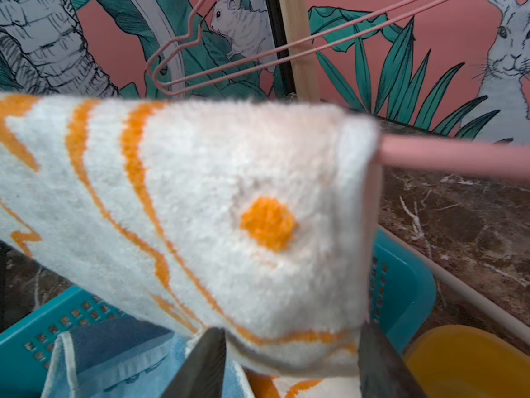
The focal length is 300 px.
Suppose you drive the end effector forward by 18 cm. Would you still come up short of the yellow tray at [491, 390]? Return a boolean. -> False
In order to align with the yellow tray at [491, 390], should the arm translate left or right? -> Right
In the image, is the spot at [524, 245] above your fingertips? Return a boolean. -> True
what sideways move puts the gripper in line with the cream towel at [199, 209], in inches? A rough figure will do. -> Left by 1 in
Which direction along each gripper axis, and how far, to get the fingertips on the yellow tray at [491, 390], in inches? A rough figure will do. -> Right by 7 in, then down by 7 in, then forward by 3 in
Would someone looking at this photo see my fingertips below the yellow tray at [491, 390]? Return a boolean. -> False
